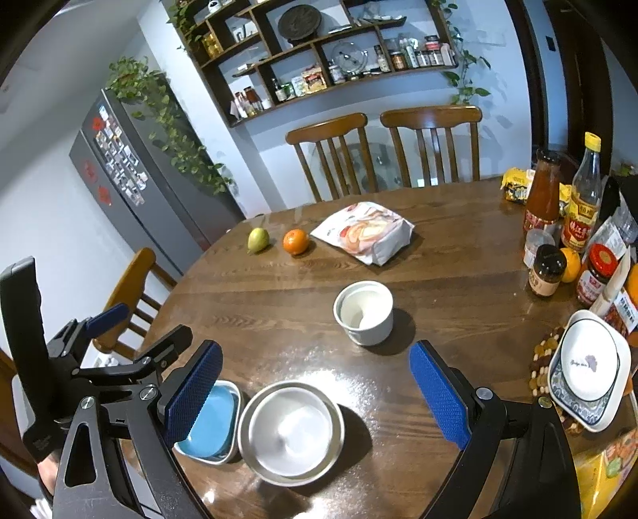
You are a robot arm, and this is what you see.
From where the picture was taken, the point at <277, 151> is about 1443 mm away.
The distance of the point at <134, 202> from the point at <332, 98> is about 1343 mm.
For the point at <213, 265> versus the point at <288, 173>, closer to the camera is the point at <213, 265>.
The nearer to the camera, of the point at <195, 347> and the point at <332, 98>, is the point at <195, 347>.
The actual distance between the point at <288, 173> and the point at <306, 309> is close to 1330 mm.
Looking through the camera, the point at <134, 202> is about 1191 mm away.
